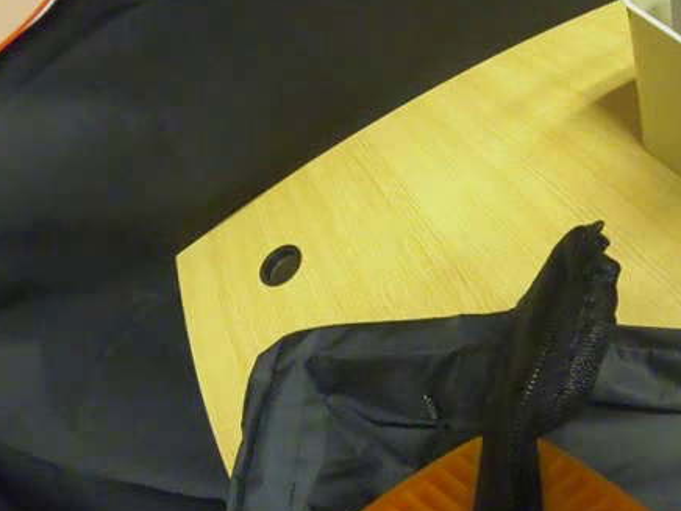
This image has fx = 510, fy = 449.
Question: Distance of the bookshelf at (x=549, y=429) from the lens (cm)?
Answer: not visible

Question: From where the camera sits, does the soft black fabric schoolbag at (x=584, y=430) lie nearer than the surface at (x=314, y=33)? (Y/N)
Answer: Y

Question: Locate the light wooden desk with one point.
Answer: (x=477, y=167)

